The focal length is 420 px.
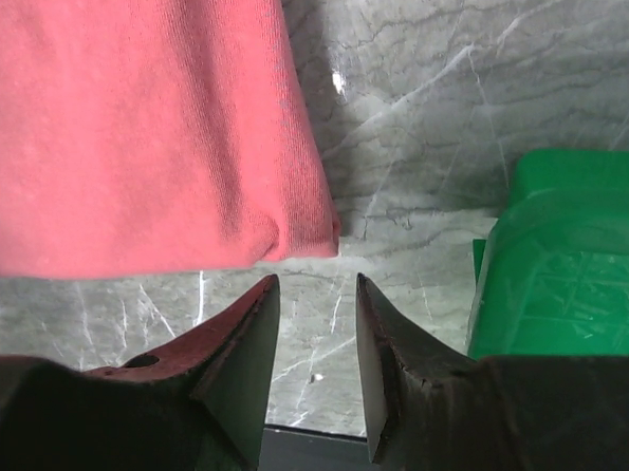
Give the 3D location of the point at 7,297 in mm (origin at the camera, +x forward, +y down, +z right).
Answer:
(296, 43, -214)

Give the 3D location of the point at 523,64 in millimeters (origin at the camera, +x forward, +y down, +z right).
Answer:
(127, -54, 66)

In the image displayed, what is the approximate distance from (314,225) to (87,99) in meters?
0.092

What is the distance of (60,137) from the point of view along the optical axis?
16.5 centimetres

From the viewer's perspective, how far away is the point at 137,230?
17.7 cm

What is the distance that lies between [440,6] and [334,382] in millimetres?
218

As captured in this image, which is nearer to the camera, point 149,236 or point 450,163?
point 450,163

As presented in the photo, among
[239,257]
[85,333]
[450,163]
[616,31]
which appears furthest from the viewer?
[85,333]

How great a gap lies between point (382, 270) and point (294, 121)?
0.088m

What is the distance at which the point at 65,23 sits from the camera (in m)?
0.134

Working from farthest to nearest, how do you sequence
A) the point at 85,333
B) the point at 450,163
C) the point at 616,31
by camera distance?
1. the point at 85,333
2. the point at 450,163
3. the point at 616,31

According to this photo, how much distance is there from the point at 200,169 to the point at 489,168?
0.106 metres

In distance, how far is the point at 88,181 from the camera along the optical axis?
6.74 inches

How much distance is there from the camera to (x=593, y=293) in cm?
17.1

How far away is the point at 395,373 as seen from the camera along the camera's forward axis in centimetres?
6.9

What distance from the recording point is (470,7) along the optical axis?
121 mm

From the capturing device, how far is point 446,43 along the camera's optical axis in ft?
0.423

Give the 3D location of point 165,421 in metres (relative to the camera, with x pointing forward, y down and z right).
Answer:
(0.053, 0.024, -0.019)

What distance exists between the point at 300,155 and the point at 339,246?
60 mm

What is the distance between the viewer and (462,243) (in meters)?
0.175

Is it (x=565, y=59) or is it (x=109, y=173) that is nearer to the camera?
(x=565, y=59)

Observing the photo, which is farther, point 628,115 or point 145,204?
point 145,204

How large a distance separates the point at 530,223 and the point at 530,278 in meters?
0.017
